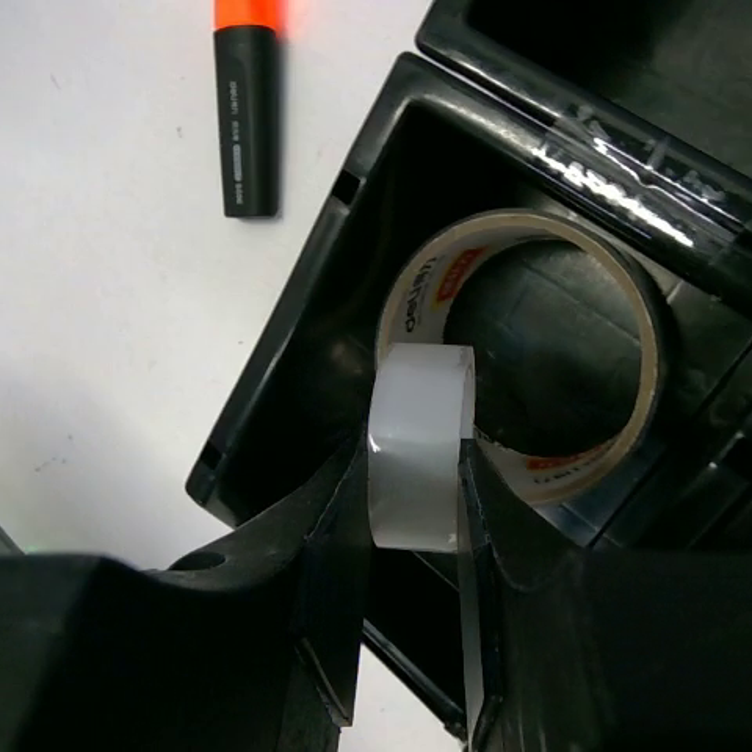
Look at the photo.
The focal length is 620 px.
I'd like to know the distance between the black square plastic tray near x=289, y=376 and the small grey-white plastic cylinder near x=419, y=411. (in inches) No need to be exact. ~2 in
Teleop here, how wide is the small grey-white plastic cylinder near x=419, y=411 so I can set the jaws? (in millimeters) ~20 mm
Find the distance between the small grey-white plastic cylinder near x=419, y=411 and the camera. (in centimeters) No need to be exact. ~14 cm
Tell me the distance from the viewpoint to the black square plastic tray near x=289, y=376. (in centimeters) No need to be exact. ~18 cm
